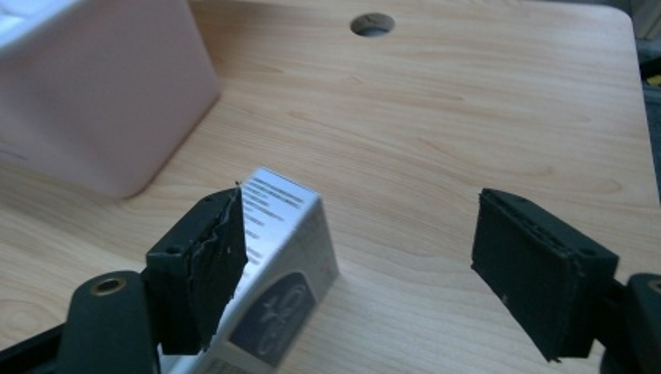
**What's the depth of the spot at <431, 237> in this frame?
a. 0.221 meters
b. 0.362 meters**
a.

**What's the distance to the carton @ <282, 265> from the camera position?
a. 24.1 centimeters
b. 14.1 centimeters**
b.

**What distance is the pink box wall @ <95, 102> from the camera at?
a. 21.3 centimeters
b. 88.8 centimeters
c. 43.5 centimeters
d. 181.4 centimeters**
a.

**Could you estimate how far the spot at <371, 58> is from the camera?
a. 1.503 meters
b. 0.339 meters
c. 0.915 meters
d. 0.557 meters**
b.

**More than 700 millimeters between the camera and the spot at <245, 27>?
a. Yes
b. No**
b.

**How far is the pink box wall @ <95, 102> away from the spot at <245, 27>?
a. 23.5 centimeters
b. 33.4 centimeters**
a.

